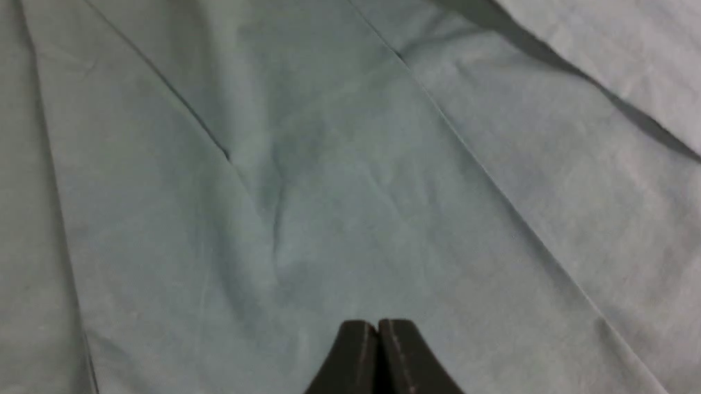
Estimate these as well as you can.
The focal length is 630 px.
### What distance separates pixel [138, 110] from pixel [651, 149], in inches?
Straight line: 9.7 inches.

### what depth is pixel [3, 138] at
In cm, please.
Close to 28.1 centimetres.

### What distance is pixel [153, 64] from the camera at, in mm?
301 millimetres from the camera.

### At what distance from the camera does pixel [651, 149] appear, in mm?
It's 309 millimetres away.

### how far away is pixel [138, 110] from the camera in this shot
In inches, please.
That's 11.5 inches.

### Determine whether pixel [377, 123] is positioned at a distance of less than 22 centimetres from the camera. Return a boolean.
False

